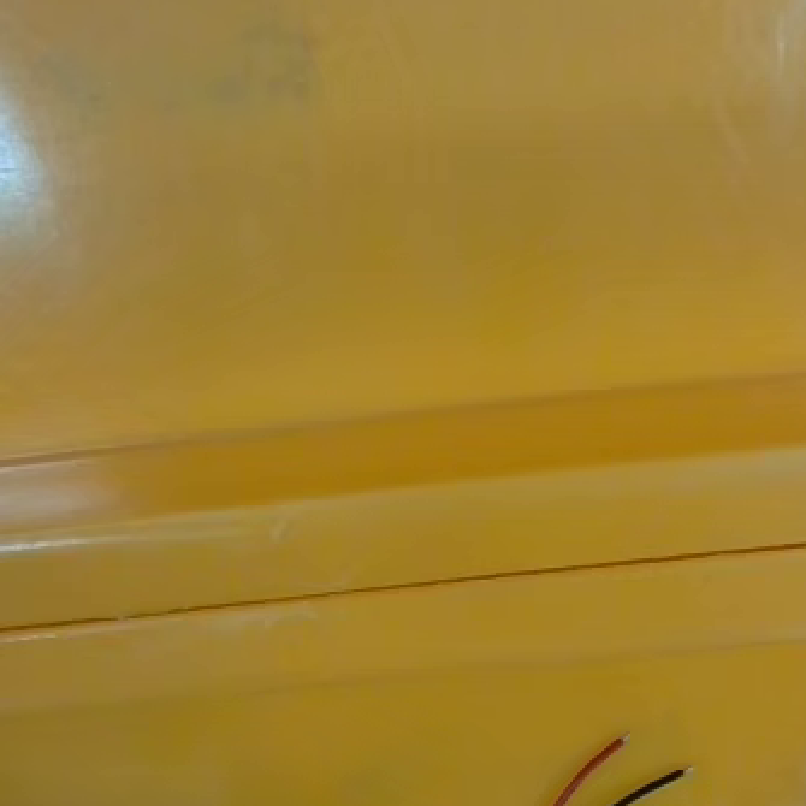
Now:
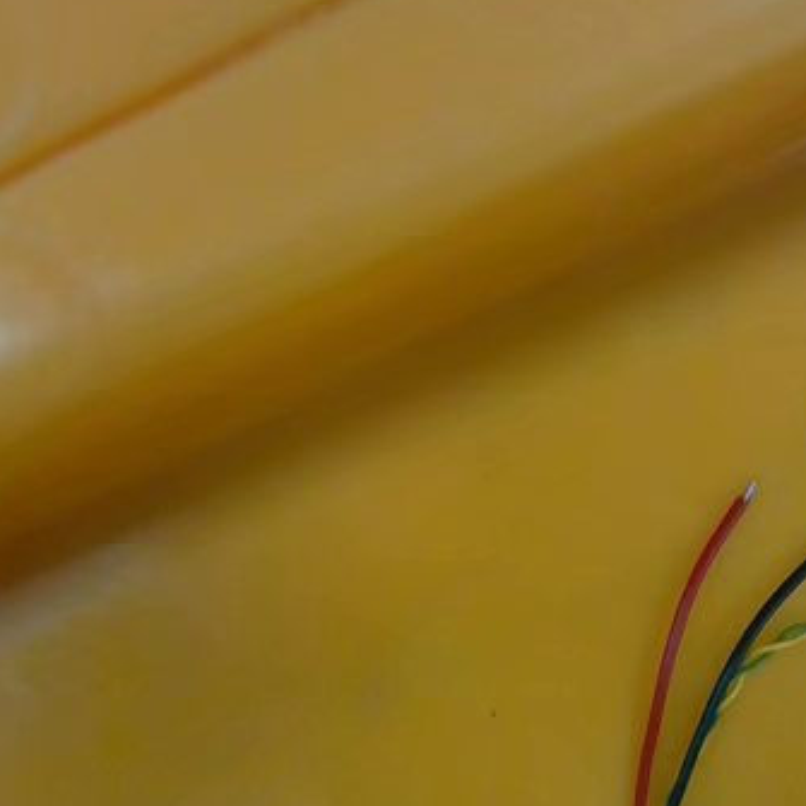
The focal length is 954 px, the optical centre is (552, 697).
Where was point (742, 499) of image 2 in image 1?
[620, 740]
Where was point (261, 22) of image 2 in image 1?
[455, 582]
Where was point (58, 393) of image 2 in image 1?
[308, 686]
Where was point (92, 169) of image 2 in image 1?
[361, 610]
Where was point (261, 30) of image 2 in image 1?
[454, 584]
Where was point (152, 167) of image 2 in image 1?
[388, 617]
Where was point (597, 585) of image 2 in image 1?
[520, 764]
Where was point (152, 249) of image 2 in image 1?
[375, 645]
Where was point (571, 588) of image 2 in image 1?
[504, 761]
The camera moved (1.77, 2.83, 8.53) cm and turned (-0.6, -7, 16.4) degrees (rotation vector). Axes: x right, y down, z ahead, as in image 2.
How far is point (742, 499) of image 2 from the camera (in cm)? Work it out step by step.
Match in image 1: (620, 740)
Lens distortion: small
Corrected for the turn = (620, 740) rotated by (0.6, 7, -16.4) degrees = (745, 693)
Disparity in y = 693 - 499 = 194 px
Pixels from centre = 693 - 697 = -4 px
Depth = (focal length * move down - pixels from centre * move ahead) / disparity = (954 * 2.83 - (-4) * 8.53) / 194 = (2699.82 - (-34.12)) / 194 = 2733.94 / 194 = 14.1 cm
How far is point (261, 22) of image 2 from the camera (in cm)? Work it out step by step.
Match in image 1: (455, 582)
Lens distortion: too large to triangulate
Estimated depth: about 6.3 cm
